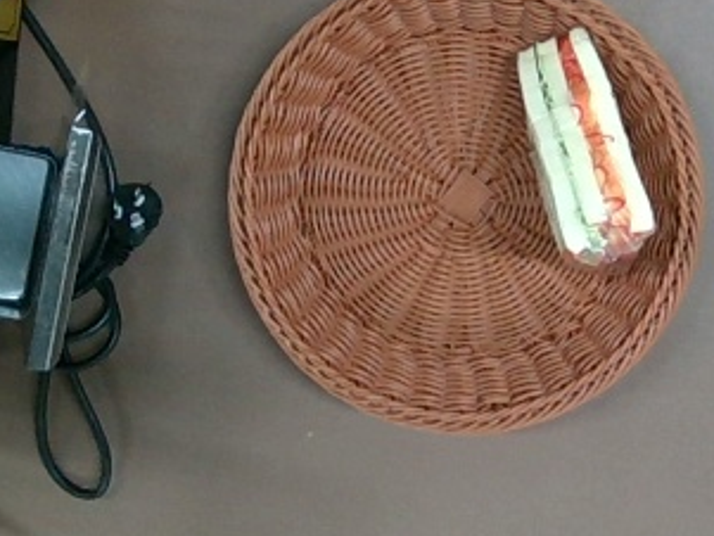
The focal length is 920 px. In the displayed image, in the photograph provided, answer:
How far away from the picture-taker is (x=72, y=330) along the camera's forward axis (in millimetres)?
659

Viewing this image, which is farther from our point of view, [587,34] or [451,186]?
[451,186]

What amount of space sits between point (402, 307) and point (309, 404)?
10.0 centimetres

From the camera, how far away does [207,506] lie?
26.53 inches

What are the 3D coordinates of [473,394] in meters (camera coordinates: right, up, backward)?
(0.077, -0.083, -0.600)

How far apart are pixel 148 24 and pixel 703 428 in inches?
18.31

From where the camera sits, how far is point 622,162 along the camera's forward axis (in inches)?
19.40

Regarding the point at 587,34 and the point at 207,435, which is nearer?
the point at 587,34

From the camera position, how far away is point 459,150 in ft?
1.94

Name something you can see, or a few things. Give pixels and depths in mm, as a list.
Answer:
- wicker basket [380,304]: 615 mm
- sandwich [587,143]: 504 mm

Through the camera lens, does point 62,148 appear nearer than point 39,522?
Yes

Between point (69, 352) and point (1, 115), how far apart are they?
6.52 inches

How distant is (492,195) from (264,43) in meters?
0.18

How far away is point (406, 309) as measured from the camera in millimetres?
614

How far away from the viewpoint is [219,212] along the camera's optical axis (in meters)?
0.64

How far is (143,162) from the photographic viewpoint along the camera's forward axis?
0.64 meters

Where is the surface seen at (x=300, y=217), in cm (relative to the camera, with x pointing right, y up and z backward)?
(-3.6, 3.4, -61.0)

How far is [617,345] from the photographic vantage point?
0.58m
